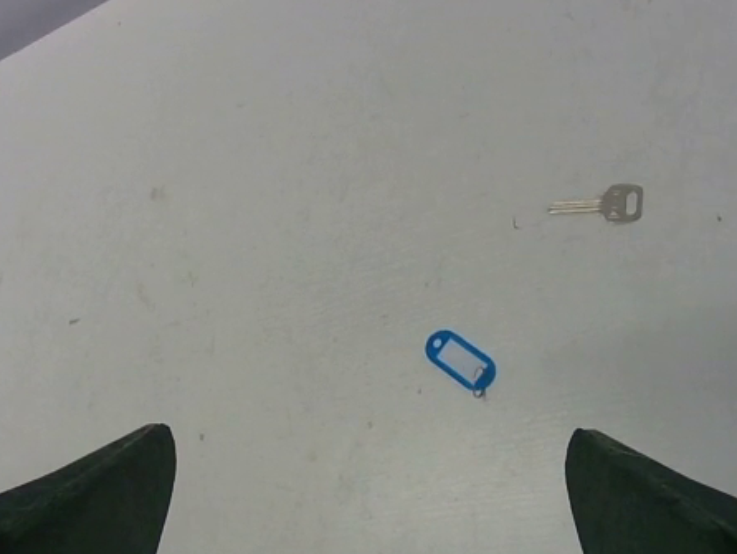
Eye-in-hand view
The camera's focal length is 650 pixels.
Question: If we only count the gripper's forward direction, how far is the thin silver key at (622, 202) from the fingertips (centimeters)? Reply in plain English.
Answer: The forward distance from the fingertips along the approach axis to the thin silver key at (622, 202) is 22.6 cm.

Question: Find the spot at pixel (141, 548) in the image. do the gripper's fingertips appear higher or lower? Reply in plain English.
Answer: In the image, the gripper's fingertips appear higher than the spot at pixel (141, 548).

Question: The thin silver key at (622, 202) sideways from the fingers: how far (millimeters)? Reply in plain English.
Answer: Measured left/right from the fingertips, the thin silver key at (622, 202) sits 141 mm to the right.

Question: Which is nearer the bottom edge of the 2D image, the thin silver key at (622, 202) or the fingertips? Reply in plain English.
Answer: The fingertips are closer to the bottom edge than the thin silver key at (622, 202).

